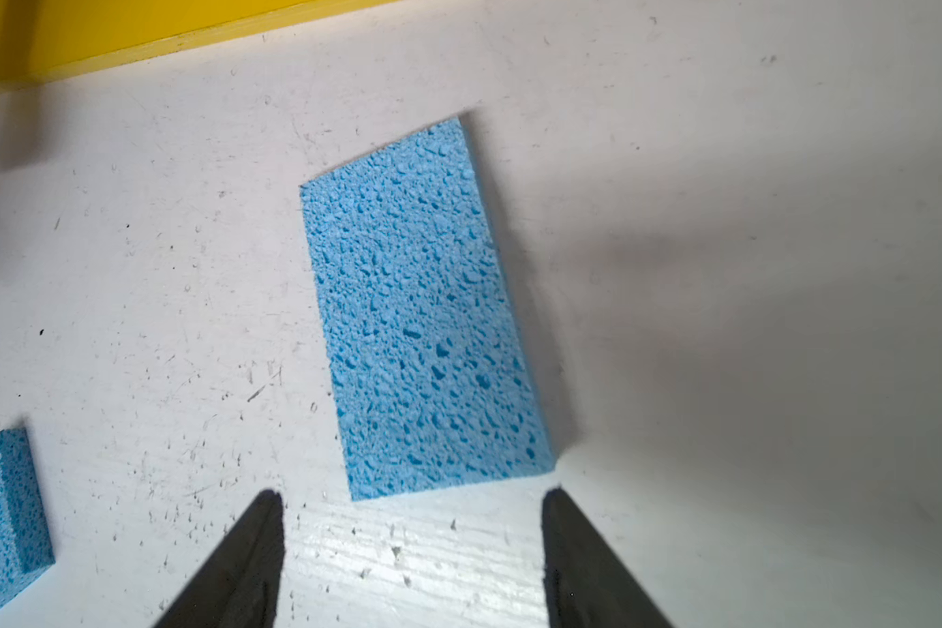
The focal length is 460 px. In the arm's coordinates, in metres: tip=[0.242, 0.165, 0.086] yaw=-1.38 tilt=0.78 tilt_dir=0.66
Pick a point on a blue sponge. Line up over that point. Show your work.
Blue sponge: at (439, 419)
Going straight down, the gripper lands at: (488, 452)
Offset right in the image ~ -0.017 m
Offset up in the image ~ 0.009 m
Image right, in the arm's axes = (cos(yaw), sin(yaw)) = (cos(-1.38), sin(-1.38)) = (0.190, -0.982)
Image up, in the arm's axes = (-sin(yaw), cos(yaw)) = (0.982, 0.190)
Move = offset right * image right + offset up * image up = -0.017 * (0.190, -0.982) + 0.009 * (0.982, 0.190) = (0.006, 0.018) m
Target = tip + move = (0.242, 0.165) + (0.006, 0.018) = (0.248, 0.183) m
Length of the move = sqrt(0.006**2 + 0.018**2) = 0.019 m
Lined up already (within 0.02 m)? 0.019 < 0.02, so yes
